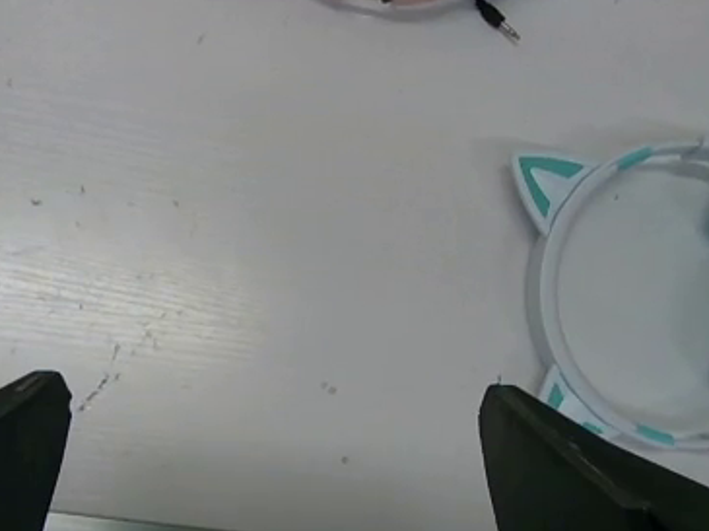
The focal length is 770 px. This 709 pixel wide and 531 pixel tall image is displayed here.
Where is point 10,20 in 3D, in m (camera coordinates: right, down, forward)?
(-0.191, -0.136, 0.418)

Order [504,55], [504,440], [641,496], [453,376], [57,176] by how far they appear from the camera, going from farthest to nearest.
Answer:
[504,55] > [453,376] > [57,176] > [504,440] > [641,496]

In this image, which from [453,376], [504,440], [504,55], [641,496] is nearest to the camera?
[641,496]

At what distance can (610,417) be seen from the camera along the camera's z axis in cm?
44.9

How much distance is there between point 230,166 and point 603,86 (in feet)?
0.78

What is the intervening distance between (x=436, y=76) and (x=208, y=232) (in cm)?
16.5

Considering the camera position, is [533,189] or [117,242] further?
[533,189]

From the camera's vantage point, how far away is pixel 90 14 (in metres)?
0.43

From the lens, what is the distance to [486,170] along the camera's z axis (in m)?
0.46

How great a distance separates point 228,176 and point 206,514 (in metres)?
0.19

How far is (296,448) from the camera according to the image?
413mm

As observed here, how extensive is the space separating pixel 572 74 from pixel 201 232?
24.7 centimetres

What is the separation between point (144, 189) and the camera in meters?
0.42

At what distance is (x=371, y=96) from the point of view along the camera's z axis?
45.5 centimetres

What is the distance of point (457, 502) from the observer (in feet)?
1.40

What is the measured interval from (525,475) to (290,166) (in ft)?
1.10

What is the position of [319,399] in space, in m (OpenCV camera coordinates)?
(-0.020, 0.074, 0.420)

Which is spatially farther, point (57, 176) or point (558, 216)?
point (558, 216)

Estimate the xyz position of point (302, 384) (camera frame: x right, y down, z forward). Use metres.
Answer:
(-0.029, 0.066, 0.420)

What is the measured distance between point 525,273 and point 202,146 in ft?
0.66

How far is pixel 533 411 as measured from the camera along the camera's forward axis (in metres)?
0.12

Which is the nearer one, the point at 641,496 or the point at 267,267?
the point at 641,496

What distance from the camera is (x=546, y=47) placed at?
1.587ft
